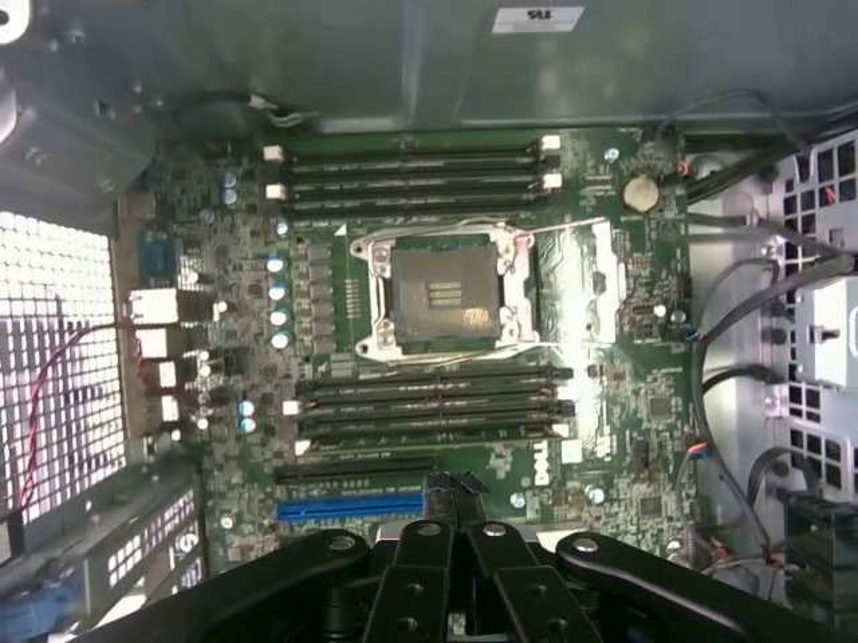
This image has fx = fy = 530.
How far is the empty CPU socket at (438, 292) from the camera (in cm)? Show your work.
Physical size ≈ 8.8 cm
Edge pixels: (367, 297), (526, 288)
Size in pixels = √((526 − 367)² + (297 − 288)²) = 159 px
Distance = focal length × physical size / size in pixels = 530 × 8.8 / 159 = 29.3 cm
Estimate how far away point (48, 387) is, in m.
0.202
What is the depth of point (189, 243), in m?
0.288
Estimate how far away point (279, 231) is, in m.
0.284
